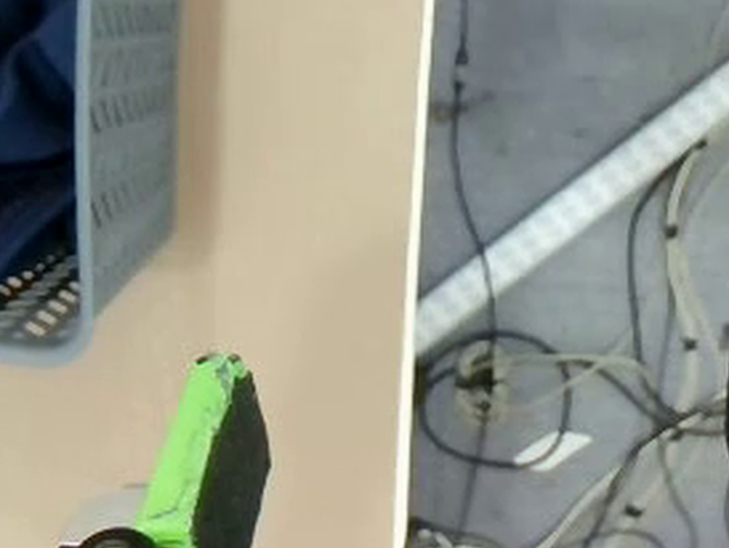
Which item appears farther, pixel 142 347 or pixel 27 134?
pixel 142 347

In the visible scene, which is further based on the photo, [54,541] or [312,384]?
[54,541]

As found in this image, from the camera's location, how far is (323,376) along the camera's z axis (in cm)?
48.1

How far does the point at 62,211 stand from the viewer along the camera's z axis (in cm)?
40.7

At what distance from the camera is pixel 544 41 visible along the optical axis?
1.30 meters

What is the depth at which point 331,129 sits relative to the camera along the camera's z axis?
0.45 meters

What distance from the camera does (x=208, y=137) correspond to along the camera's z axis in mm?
457

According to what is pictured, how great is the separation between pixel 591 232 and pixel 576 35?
28.2 centimetres

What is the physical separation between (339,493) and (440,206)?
0.91 meters

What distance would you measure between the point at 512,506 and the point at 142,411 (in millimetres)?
1094

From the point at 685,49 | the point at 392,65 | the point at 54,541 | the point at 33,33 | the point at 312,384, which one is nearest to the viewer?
the point at 33,33

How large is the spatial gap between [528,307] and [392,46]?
1.01 meters

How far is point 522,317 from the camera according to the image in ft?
4.64

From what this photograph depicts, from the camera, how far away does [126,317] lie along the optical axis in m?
0.48

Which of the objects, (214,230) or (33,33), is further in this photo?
(214,230)

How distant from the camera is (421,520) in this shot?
151.7 centimetres

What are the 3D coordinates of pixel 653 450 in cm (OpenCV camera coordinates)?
(43.7, 27.9, 144.4)

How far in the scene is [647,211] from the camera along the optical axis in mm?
1345

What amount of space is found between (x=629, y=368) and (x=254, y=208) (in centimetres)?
106.2

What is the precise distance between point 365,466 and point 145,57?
0.23 metres

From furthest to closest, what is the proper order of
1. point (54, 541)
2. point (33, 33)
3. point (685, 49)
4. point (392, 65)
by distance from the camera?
1. point (685, 49)
2. point (54, 541)
3. point (392, 65)
4. point (33, 33)

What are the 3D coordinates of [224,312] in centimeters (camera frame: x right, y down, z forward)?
(-6.9, 1.9, 47.8)

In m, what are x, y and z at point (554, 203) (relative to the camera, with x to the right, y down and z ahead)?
(0.265, -0.098, 1.345)
